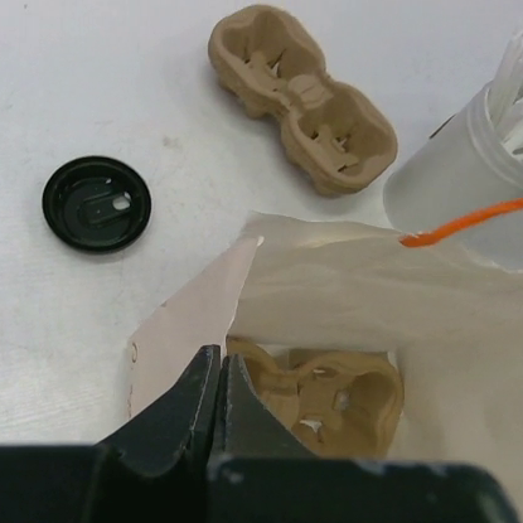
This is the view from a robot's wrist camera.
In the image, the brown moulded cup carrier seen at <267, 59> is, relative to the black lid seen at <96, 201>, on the right.
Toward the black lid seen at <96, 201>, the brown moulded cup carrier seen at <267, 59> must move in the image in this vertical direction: down.
